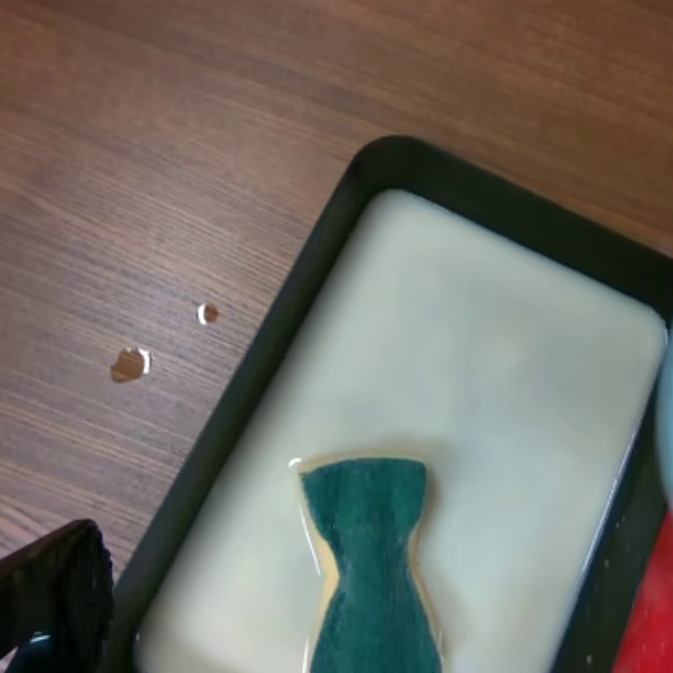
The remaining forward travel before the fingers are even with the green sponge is 12.8 cm.
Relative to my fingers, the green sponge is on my left.
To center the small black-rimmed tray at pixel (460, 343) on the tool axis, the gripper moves 2.3 cm right and 6.3 cm down.
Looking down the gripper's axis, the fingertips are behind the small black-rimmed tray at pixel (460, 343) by 19.9 cm.
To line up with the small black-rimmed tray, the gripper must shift right.
